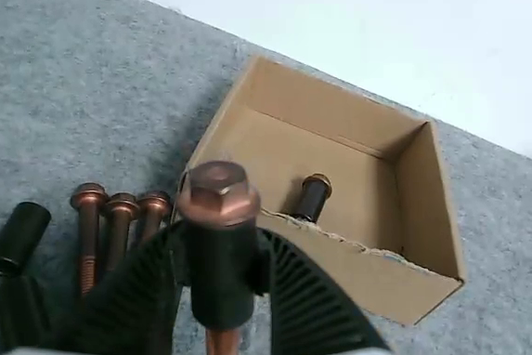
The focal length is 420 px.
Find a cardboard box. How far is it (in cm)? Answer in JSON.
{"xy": [386, 238], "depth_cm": 29.3}
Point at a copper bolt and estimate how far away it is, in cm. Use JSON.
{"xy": [87, 199], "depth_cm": 23.3}
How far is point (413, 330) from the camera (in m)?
0.244
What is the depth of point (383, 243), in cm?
28.8
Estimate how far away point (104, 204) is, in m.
0.237
